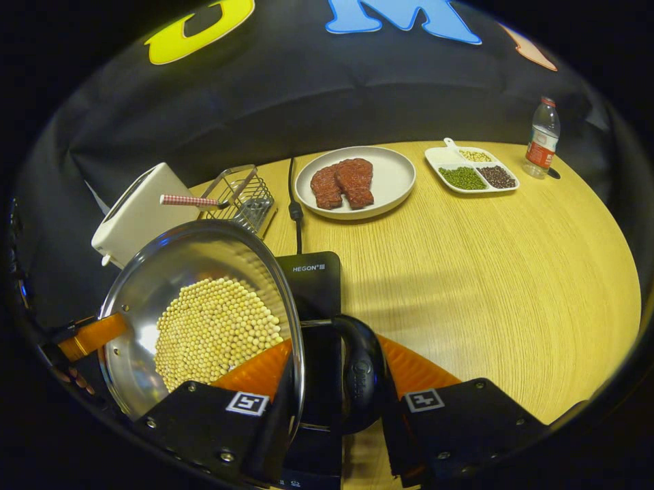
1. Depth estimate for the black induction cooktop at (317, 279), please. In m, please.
0.204 m.
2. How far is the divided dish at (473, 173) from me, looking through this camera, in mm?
308 mm.
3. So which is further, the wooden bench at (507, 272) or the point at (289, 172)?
The point at (289, 172).
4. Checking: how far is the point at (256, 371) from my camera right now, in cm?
8.8 cm.
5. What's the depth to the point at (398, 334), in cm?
20.5 cm.
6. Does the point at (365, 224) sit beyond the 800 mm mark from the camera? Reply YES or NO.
NO.
